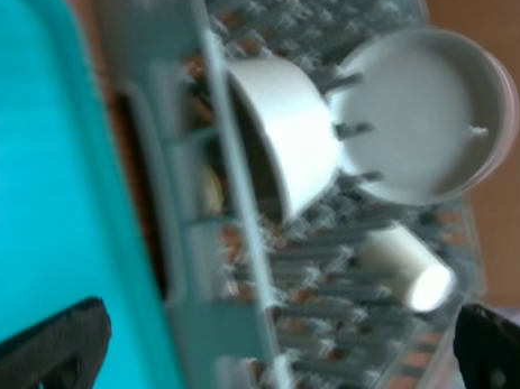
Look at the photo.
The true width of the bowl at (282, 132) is 6 cm.
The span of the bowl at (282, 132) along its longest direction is 10 cm.
